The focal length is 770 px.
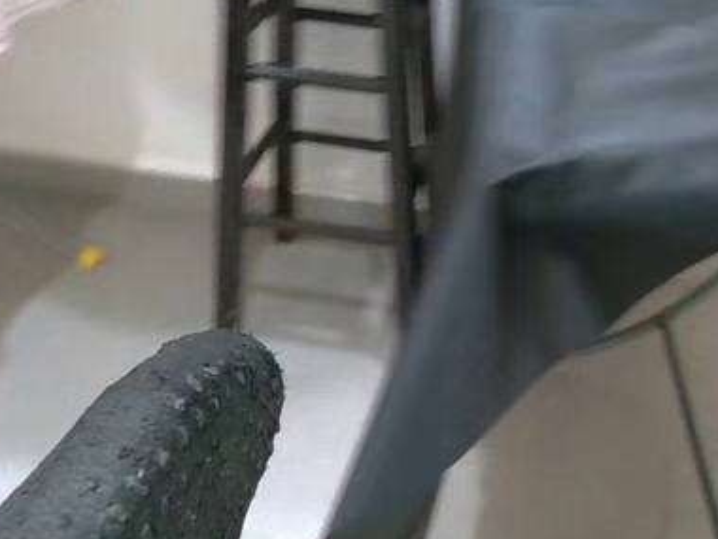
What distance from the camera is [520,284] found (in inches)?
9.95

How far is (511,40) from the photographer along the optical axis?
0.319 metres

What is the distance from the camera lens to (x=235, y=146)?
0.949 m

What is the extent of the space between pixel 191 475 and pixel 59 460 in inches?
0.47

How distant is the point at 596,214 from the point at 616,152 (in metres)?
0.023

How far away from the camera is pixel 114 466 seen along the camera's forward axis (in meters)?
0.070

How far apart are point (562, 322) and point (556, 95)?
84 mm

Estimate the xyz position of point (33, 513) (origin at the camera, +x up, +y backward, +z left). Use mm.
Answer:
(-20, -66, 26)

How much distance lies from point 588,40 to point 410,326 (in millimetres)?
156

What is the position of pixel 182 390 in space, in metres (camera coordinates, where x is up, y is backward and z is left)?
(-0.013, -0.083, 0.018)

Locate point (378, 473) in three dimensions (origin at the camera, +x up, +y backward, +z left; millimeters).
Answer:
(-67, -253, -7)

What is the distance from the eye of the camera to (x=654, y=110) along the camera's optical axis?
27.2cm

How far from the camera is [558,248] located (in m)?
0.249

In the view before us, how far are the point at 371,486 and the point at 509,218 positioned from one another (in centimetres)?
9.9

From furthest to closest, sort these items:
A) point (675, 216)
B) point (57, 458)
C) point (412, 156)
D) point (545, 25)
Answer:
point (412, 156) > point (545, 25) > point (675, 216) > point (57, 458)

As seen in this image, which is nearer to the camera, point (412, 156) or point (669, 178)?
point (669, 178)

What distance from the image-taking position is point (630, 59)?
0.307 metres

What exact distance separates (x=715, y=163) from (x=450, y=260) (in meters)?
0.094

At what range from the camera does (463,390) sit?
10.18 inches

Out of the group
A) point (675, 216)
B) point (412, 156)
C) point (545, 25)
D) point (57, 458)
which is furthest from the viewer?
point (412, 156)

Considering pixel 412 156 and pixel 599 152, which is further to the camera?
pixel 412 156

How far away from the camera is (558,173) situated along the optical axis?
240mm

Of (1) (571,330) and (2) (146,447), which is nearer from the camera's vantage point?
(2) (146,447)
